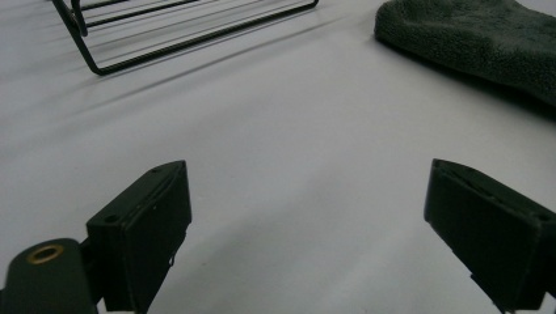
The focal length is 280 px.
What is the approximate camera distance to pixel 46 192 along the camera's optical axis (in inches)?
5.16

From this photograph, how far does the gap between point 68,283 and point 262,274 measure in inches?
3.22

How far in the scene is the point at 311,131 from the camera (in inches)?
6.81

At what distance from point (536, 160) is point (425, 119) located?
2.89 inches

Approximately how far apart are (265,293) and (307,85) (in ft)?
0.445

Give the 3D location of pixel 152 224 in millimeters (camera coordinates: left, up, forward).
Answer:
(31, -17, 70)

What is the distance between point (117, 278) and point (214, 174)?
8.8 centimetres

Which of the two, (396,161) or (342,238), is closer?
(342,238)

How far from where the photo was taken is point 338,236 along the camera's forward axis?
136 mm

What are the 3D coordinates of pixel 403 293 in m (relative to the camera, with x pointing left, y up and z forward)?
(-0.055, -0.060, 0.123)

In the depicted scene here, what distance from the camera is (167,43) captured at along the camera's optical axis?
0.207 m

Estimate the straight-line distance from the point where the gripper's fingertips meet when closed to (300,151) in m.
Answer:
0.052

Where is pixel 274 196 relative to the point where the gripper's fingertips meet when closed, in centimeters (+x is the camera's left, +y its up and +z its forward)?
(1.2, -1.4, 3.2)

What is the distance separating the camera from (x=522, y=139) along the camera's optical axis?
0.631ft

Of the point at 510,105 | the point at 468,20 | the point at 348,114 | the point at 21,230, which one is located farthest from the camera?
the point at 468,20

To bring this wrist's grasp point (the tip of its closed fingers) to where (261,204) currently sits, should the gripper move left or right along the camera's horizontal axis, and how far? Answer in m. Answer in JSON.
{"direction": "left", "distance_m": 0.018}

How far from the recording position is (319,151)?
0.165 metres

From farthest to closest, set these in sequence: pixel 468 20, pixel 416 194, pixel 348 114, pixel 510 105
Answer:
1. pixel 468 20
2. pixel 510 105
3. pixel 348 114
4. pixel 416 194

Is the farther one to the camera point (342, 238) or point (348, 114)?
point (348, 114)

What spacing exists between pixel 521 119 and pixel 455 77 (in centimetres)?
5.4

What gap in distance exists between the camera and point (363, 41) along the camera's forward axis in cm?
24.0

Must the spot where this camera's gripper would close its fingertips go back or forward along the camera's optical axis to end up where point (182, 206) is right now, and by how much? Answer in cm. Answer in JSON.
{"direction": "back", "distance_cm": 2.7}

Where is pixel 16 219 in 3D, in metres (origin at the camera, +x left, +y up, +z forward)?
(0.113, -0.027, 0.123)

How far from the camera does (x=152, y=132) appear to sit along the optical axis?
15.8 cm

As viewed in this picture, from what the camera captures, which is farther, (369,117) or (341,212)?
(369,117)

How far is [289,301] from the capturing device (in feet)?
0.382
